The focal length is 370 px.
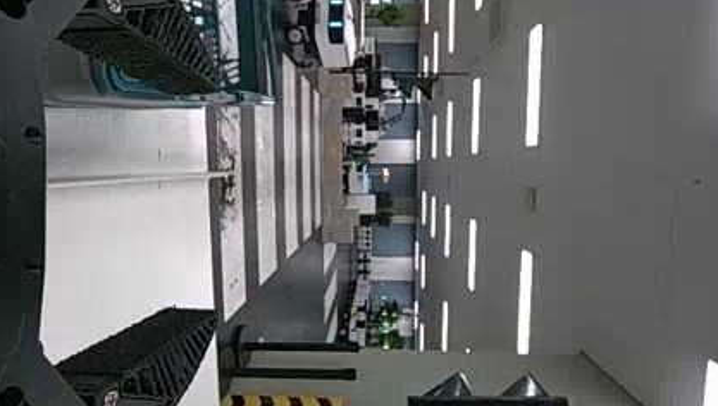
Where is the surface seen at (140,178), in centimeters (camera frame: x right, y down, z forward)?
(-23.6, -2.7, 40.0)

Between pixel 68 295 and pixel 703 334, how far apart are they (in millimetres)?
2639

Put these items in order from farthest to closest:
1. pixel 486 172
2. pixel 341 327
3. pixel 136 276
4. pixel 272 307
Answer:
1. pixel 341 327
2. pixel 486 172
3. pixel 272 307
4. pixel 136 276

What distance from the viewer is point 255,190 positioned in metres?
3.111

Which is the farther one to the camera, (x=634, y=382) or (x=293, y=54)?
(x=293, y=54)

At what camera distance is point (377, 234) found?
13.021 meters

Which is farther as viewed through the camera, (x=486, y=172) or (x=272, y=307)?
(x=486, y=172)

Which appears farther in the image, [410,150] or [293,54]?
[410,150]

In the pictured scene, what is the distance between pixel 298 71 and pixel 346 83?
2.076 metres

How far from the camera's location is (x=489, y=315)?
18.028 feet

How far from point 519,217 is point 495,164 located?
1159mm

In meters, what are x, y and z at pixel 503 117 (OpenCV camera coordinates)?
(1.931, -1.139, 4.972)

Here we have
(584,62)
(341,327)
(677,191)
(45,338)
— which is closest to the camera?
(45,338)

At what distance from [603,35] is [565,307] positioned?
7.391 ft

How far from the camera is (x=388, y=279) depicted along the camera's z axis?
42.630ft

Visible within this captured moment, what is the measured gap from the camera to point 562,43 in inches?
134.45

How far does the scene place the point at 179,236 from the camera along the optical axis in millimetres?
547

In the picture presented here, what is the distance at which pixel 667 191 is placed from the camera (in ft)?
7.075

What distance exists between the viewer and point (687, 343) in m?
2.007

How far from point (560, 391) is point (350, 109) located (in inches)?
301.54

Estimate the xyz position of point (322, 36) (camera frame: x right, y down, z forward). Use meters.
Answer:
(-0.404, -1.858, 4.150)

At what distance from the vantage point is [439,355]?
3.013 meters

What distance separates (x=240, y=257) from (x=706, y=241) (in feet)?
9.199
